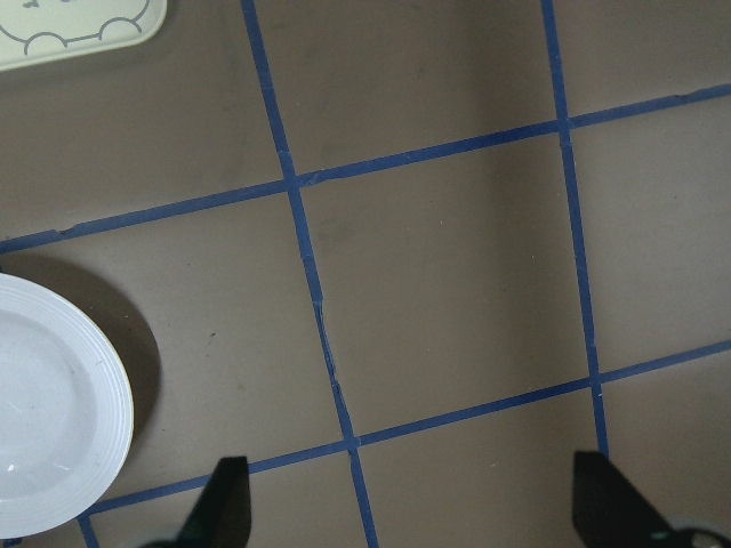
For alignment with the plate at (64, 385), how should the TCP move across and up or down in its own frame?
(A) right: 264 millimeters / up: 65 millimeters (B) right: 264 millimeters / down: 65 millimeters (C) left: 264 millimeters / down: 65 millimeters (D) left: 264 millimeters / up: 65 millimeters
(C)
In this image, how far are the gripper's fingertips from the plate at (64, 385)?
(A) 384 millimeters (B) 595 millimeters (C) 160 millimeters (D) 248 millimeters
(A)
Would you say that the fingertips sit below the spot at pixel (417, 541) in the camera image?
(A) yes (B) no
(B)
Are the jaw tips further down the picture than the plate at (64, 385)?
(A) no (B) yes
(B)
